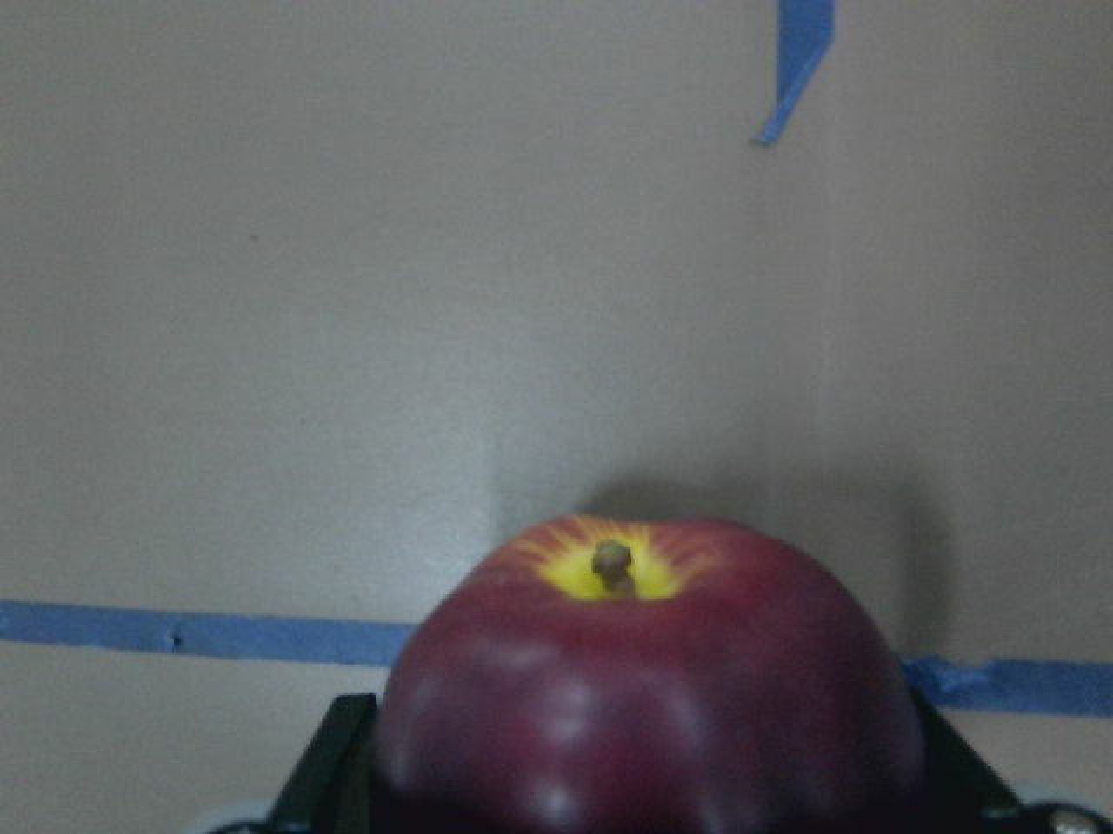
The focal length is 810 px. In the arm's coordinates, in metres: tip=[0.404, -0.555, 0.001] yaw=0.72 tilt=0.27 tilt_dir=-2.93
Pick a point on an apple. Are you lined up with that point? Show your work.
Apple: at (644, 678)
Going straight down, the gripper lands at: (622, 702)
Offset right in the image ~ 0.013 m
Offset up in the image ~ 0.021 m
Image right, in the arm's axes = (cos(yaw), sin(yaw)) = (cos(0.72), sin(0.72)) = (0.752, 0.659)
Image up, in the arm's axes = (-sin(yaw), cos(yaw)) = (-0.659, 0.752)
Move = offset right * image right + offset up * image up = 0.013 * (0.752, 0.659) + 0.021 * (-0.659, 0.752) = (-0.004, 0.024) m
New position = tip + move = (0.404, -0.555) + (-0.004, 0.024) = (0.400, -0.531) m
Distance to move = sqrt((-0.004)**2 + 0.024**2) = 0.024 m
Lined up (within 0.02 m)? 0.024 >= 0.02, so no
